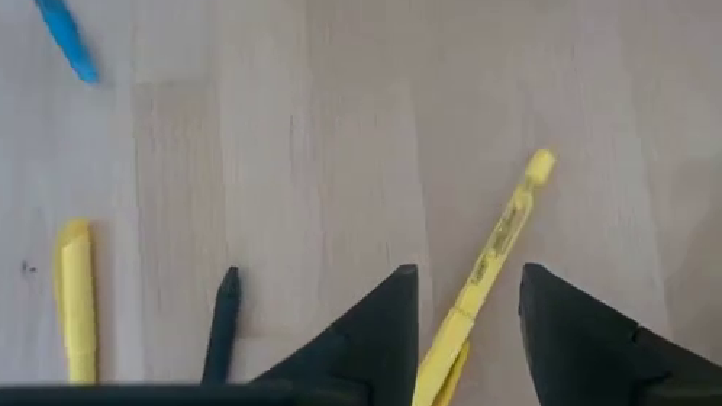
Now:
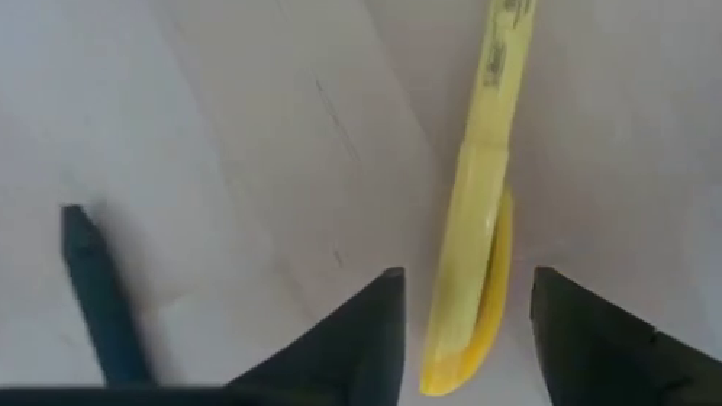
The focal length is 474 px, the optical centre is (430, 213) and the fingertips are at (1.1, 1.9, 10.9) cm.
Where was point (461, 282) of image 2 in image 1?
[424, 386]
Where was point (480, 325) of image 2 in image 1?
out of view
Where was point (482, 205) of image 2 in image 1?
[449, 347]
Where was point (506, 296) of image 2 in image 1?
[448, 403]
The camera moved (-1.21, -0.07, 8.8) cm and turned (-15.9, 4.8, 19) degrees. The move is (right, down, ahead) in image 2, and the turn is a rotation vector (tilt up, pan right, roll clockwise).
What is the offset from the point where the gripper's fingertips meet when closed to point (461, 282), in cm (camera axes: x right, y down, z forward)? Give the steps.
In image 1: (424, 386)
Lens distortion: small
With the camera's turn undone = (424, 386) rotated by (15.9, -4.8, -19) degrees = (419, 249)
Disparity in x = 419 - 461 = -42 px
Pixels from centre = 419 - 430 = -11 px
Depth = (focal length * move right - pixels from centre * move ahead) / disparity = (474 * (-1.21) - (-11) * 8.8) / (-42) = (-573.54 - (-96.8)) / (-42) = -476.74 / (-42) = 11.4 cm
Right of the camera = (x - centre x) * depth / focal length = (461 - 430) * 11.4 / 474 = 0.7 cm
Down from the camera = (y - centre y) * depth / focal length = (282 - 213) * 11.4 / 474 = 1.7 cm
Offset = (right, down, depth) - fingertips = (0.7, 1.7, 11.4) - (1.1, 1.9, 10.9) = (-0.4, -0.2, 0.5) cm
Would closing now pinch that exact spot? maybe
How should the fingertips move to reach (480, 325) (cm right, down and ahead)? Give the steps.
In image 1: out of view, so can't triangulate
Estimated depth ~ 11.4 cm
Right of the camera = (x - centre x) * depth / focal length = (480 - 430) * 11.4 / 474 = 1.2 cm
Down from the camera = (y - centre y) * depth / focal length = (325 - 213) * 11.4 / 474 = 2.7 cm
Offset = (right, down, depth) - fingertips = (1.2, 2.7, 11.4) - (1.1, 1.9, 10.9) = (0.1, 0.8, 0.5) cm
Would closing now pinch that exact spot? yes
